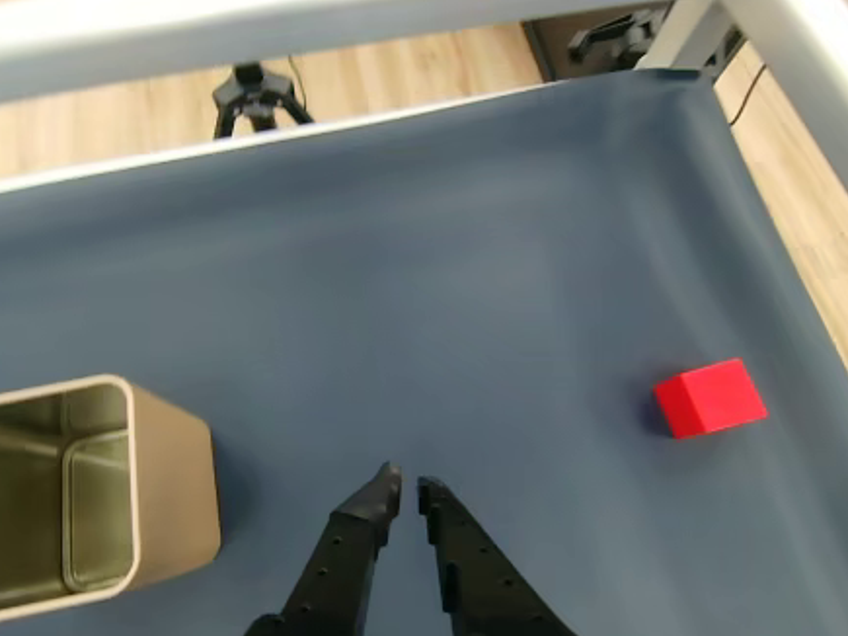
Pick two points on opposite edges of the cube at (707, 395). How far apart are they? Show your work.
True span: about 3.0 cm
Opposite edges: (700, 367), (717, 431)
Span in pixels = sqrt((717 - 700)^2 + (431 - 367)^2) = 66 px
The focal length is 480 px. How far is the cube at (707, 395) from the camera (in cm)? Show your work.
Depth = focal length * true span / span in pixels = 480 * 3.0 / 66 = 21.8 cm
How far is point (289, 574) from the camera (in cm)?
21.4
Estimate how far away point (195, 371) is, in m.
0.239
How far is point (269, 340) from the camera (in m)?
0.244
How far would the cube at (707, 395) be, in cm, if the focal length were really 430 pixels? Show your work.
Depth = focal length * true span / span in pixels = 430 * 3.0 / 66 = 19.5 cm
